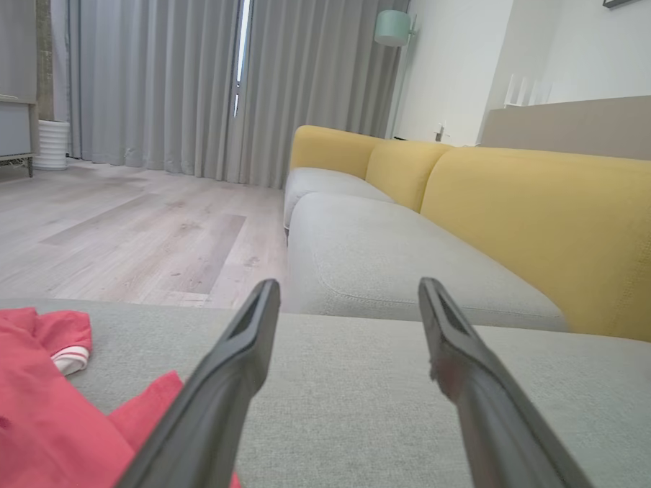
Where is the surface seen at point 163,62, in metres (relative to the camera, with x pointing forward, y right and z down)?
(3.273, -1.449, -1.621)

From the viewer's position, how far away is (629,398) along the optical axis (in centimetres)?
34.7

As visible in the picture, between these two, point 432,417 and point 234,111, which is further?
point 234,111

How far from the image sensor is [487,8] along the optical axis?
1925 mm

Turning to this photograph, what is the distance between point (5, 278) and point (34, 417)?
125.3 cm

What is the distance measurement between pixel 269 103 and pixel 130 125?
129.3 cm

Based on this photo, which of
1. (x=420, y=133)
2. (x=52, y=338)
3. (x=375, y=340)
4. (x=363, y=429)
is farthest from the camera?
(x=420, y=133)

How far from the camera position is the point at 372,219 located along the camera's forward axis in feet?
3.661

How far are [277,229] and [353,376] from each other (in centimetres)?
190.0

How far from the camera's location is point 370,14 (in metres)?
3.343

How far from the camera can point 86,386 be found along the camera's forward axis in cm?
26.6

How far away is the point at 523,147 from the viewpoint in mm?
1502

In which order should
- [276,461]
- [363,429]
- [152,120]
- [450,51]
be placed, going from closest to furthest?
[276,461]
[363,429]
[450,51]
[152,120]

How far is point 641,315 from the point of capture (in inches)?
25.80

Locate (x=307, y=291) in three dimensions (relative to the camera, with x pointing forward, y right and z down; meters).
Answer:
(0.700, -0.034, 0.096)

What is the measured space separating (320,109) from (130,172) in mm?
1820

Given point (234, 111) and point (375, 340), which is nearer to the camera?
point (375, 340)

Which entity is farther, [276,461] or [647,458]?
[647,458]

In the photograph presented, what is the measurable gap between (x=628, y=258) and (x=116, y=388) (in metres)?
0.863

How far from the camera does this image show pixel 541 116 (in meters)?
1.417

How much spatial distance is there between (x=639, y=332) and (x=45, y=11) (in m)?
3.628

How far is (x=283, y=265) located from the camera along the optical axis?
1.623 m

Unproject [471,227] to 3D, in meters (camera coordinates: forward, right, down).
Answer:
(1.227, 0.518, -0.057)
